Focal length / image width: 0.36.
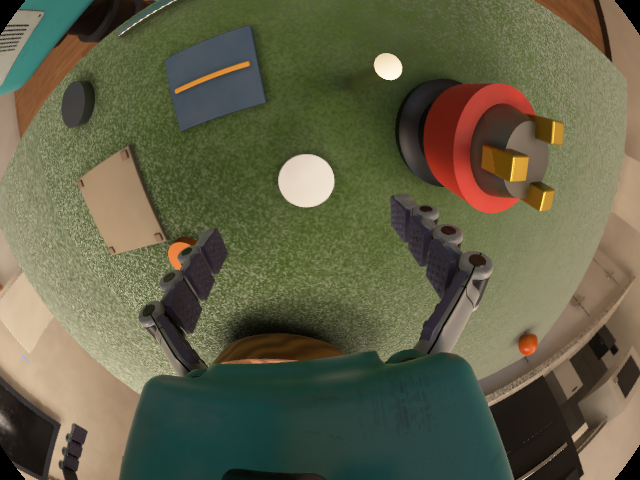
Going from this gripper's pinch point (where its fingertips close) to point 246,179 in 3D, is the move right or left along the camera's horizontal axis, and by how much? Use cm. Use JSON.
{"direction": "left", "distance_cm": 7.1}

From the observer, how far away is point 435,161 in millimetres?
168

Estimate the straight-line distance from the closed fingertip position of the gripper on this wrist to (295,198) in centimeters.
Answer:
10.7

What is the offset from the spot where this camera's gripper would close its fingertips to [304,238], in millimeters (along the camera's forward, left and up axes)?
(134, 9, -8)

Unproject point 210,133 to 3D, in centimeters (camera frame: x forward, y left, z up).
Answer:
(20.7, 11.7, 11.4)

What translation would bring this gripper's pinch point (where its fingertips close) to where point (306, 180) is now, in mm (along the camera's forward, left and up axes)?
(89, 4, 54)

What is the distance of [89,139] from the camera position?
179 millimetres

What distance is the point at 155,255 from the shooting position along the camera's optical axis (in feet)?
0.93

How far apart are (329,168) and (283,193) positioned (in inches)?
2.23

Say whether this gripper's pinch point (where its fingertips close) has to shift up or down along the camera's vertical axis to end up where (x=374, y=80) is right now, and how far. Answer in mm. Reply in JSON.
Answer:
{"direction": "up", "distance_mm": 96}

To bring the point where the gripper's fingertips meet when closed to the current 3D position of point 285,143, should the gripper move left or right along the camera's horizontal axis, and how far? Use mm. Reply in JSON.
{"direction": "left", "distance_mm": 25}

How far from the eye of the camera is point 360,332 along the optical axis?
1.299 feet

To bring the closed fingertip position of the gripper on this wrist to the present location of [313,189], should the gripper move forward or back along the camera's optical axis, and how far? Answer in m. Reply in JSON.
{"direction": "forward", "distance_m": 0.095}

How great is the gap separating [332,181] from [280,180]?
56 mm

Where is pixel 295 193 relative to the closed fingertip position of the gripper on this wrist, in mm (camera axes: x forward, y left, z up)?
(96, 16, 41)

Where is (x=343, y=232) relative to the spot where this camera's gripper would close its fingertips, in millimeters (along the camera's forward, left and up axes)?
(132, -39, 0)

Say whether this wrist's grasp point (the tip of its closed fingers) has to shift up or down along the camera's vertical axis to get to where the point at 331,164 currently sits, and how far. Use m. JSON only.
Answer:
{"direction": "up", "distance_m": 0.071}

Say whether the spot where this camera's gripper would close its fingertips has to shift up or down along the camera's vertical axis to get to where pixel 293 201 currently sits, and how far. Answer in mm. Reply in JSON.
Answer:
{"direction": "up", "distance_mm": 33}

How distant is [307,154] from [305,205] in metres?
0.06

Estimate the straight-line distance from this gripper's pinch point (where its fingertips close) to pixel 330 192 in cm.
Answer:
10.9
